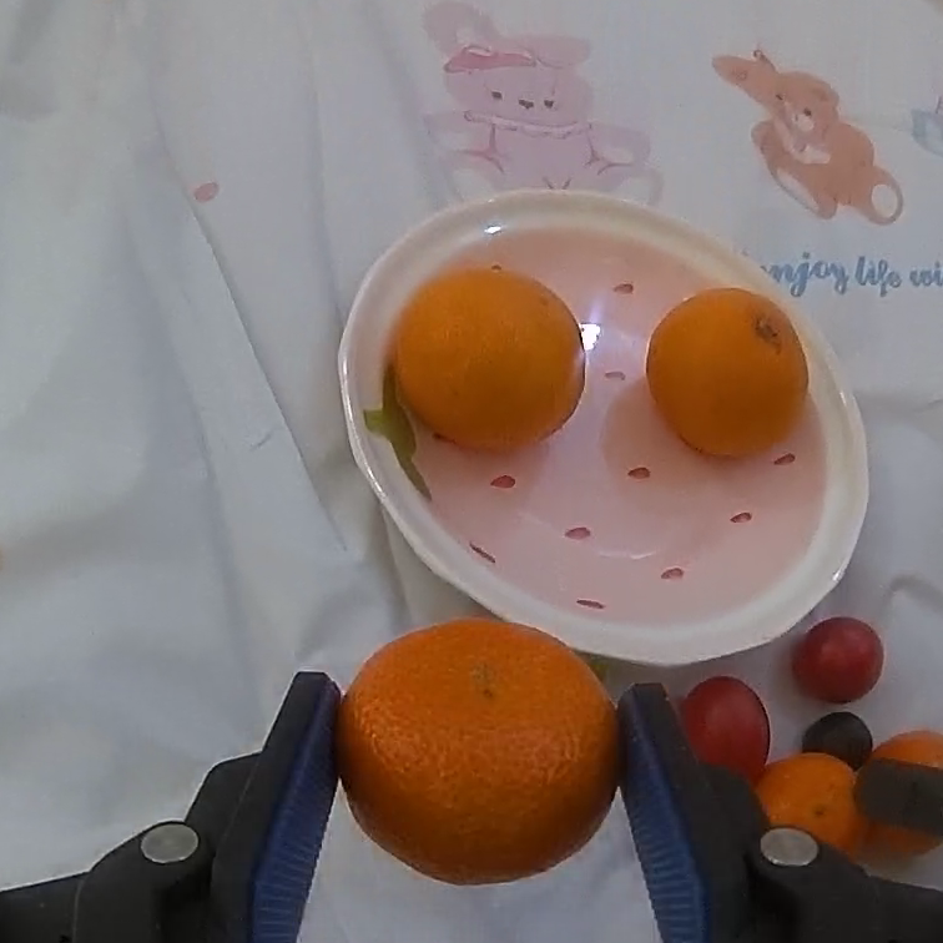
In terms of distance from the viewer, the large orange seen at 474,737 is, compared with the white cartoon-print cloth seen at 31,512, closer.
If the robot picked up the white cartoon-print cloth seen at 31,512, it would carry it to the large orange seen at 474,737 by moving it to the right in the frame.
Relative to the pink-and-white round plate seen at 634,545, the large orange seen at 474,737 in camera depth is closer.
Compared with the pink-and-white round plate seen at 634,545, the large orange seen at 474,737 sits to the left in the photo.
